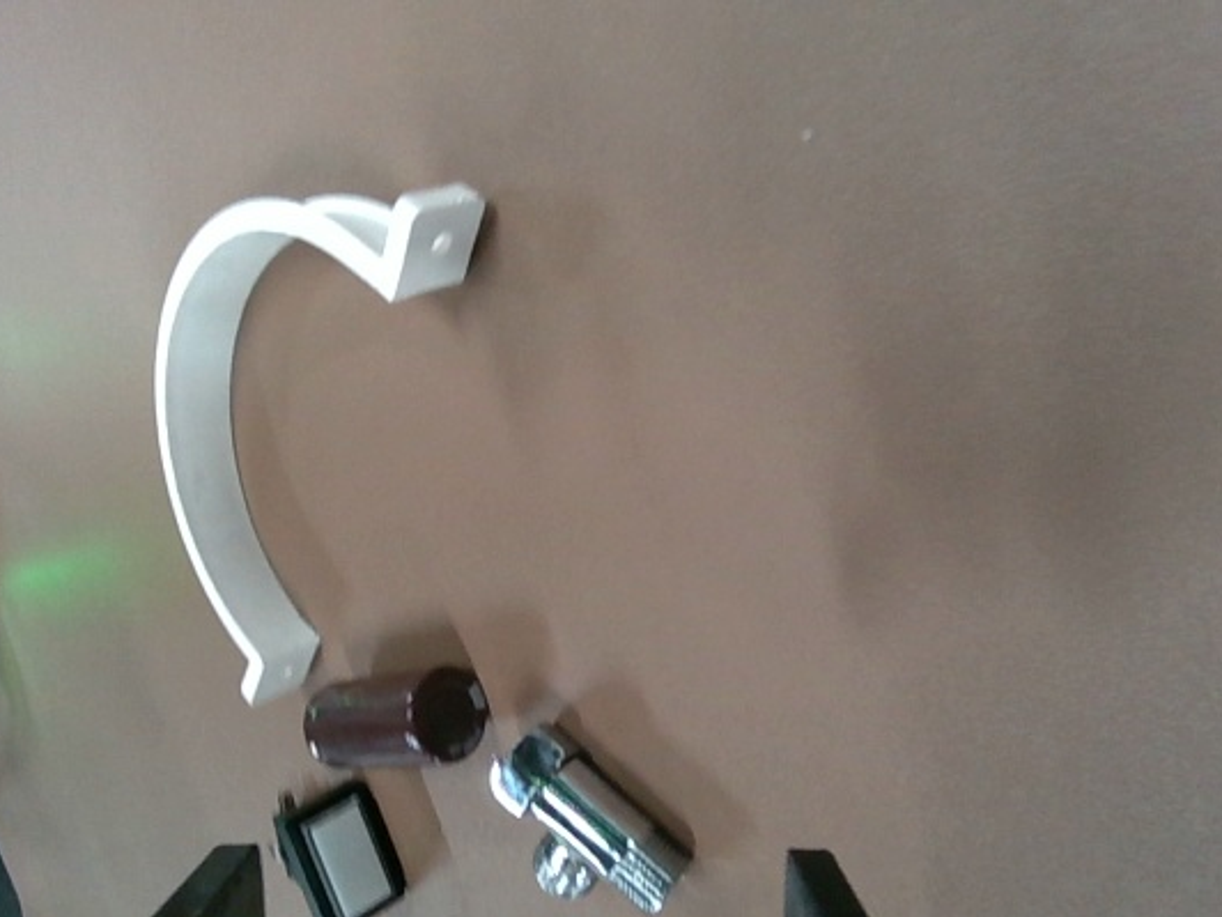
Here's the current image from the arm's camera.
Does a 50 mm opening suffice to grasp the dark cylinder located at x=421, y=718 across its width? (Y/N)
Y

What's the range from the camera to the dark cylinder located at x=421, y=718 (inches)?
10.3

